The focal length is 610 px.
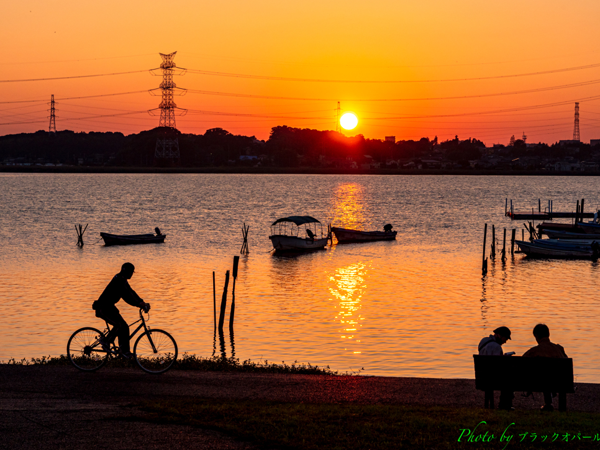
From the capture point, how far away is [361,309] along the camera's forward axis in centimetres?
3179

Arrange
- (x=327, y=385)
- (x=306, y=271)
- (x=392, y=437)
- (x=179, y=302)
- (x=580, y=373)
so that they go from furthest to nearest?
1. (x=306, y=271)
2. (x=179, y=302)
3. (x=580, y=373)
4. (x=327, y=385)
5. (x=392, y=437)

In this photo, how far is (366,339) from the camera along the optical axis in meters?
25.2

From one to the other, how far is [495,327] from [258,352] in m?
11.4

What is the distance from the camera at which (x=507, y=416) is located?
1158cm

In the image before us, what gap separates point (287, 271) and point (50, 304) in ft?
65.9

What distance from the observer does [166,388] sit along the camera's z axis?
14.5 meters

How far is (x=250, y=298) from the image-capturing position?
34803 millimetres

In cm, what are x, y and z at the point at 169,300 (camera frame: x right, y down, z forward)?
(-712, 411, 3345)

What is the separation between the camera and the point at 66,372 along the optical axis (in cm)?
1594

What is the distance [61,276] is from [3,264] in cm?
849

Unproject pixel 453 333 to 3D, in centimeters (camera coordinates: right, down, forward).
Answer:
(656, 463, 2629)

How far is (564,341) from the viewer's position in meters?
25.0

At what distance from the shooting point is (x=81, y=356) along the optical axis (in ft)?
53.6

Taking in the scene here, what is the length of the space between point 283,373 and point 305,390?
229 centimetres

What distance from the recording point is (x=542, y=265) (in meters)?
52.1

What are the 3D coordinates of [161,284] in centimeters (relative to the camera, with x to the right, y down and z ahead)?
(-888, 382, 3950)

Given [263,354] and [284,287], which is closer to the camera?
[263,354]

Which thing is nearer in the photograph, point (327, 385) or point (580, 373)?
point (327, 385)

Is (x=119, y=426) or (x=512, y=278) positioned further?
(x=512, y=278)

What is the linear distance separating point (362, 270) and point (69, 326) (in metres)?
26.7

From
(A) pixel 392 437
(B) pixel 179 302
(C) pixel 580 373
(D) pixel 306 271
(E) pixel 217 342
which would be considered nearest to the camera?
(A) pixel 392 437

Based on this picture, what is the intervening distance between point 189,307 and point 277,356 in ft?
34.9
